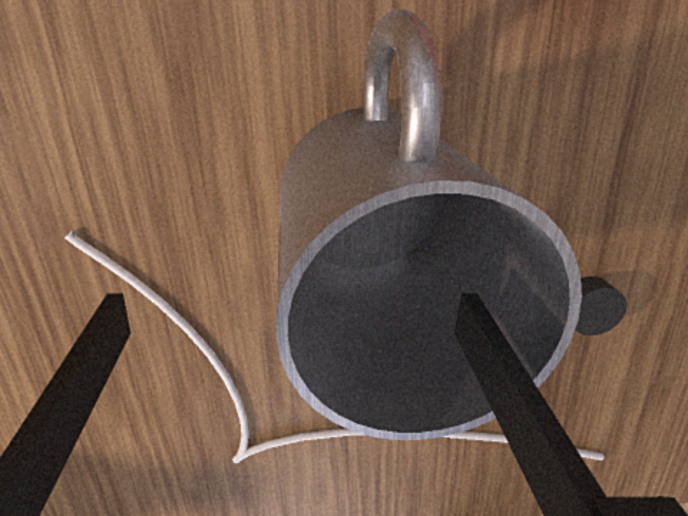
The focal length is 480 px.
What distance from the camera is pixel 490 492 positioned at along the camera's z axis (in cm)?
33.4

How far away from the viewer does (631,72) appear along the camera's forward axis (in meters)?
0.22

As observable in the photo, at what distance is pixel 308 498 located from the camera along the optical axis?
0.32 meters

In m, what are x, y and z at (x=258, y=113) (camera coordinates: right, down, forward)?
(-0.038, -0.064, 0.208)

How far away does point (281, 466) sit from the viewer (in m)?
0.30

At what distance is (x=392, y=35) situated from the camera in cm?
13.1

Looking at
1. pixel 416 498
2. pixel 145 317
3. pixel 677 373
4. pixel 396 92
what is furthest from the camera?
pixel 416 498

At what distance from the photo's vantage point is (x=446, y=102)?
0.22 metres

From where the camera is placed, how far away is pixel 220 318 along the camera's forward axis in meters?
0.25

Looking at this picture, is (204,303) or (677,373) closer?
(204,303)

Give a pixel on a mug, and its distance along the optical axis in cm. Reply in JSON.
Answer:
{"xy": [407, 258], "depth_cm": 23.8}

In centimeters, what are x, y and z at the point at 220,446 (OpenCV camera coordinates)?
(-7.7, 11.7, 29.0)

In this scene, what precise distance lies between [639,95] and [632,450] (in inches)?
9.13

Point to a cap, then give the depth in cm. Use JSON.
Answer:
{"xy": [599, 307], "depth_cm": 25.8}

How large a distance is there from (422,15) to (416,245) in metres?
0.10

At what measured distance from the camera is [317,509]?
1.064ft

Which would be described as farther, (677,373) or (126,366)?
(677,373)

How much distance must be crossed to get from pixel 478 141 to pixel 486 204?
0.207 feet

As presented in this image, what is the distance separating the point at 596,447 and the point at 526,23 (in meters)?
0.27
